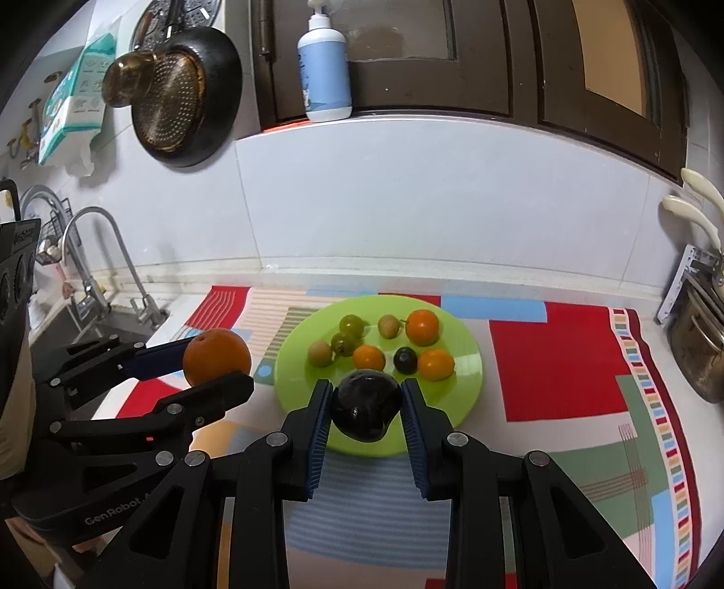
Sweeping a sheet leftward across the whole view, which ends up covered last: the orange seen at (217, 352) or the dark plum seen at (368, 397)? the orange
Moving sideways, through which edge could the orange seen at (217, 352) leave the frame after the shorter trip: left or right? left
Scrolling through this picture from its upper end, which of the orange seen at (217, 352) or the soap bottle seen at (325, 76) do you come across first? the soap bottle
